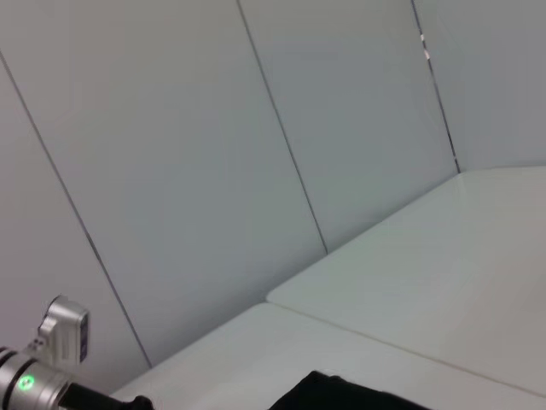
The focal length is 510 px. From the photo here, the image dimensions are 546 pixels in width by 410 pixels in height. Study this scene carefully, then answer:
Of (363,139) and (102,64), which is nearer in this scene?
(102,64)

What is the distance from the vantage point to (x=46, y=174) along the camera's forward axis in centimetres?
78.8

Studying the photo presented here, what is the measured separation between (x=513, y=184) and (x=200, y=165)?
1.954 ft

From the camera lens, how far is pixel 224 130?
91.4cm

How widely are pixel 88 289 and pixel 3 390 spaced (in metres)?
0.376

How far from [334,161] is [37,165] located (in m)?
0.534

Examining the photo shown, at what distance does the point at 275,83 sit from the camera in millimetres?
951

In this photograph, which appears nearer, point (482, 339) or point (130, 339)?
point (482, 339)

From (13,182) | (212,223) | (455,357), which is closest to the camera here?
(455,357)

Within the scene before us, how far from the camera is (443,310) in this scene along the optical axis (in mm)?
674

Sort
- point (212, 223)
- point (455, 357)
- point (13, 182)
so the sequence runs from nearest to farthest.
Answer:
point (455, 357), point (13, 182), point (212, 223)

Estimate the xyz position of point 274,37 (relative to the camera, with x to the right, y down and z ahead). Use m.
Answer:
(-0.007, -0.307, 0.942)

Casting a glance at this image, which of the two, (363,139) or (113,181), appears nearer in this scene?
(113,181)

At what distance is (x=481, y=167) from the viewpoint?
113.7cm

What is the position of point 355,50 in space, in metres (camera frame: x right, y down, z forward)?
(0.152, -0.308, 1.026)

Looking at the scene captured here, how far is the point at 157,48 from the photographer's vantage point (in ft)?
2.778

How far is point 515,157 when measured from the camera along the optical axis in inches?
41.82

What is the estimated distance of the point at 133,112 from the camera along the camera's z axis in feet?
2.750

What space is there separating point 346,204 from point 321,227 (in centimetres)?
7.5

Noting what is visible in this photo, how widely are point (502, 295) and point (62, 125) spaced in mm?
667

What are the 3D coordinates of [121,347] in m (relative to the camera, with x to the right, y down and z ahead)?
(-0.260, 0.233, 0.864)

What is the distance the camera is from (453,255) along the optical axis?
0.812 meters

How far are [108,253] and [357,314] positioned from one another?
1.340 feet
